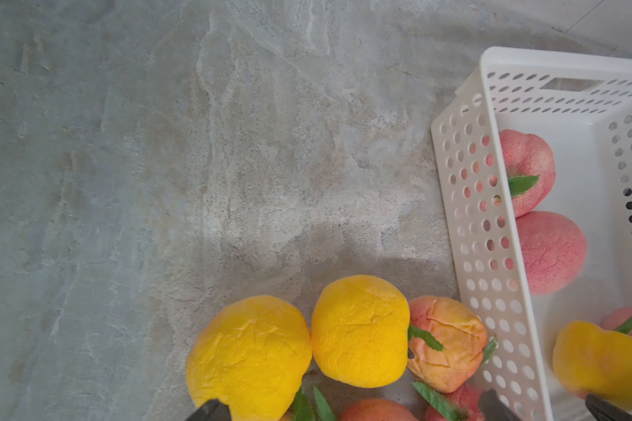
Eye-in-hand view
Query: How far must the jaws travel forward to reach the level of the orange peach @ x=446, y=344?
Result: Estimated 9.7 cm.
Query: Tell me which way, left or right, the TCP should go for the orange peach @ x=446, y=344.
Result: Confirmed: right.
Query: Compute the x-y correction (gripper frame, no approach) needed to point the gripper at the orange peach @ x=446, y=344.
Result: Move the gripper 6.2 cm right and 7.4 cm down.
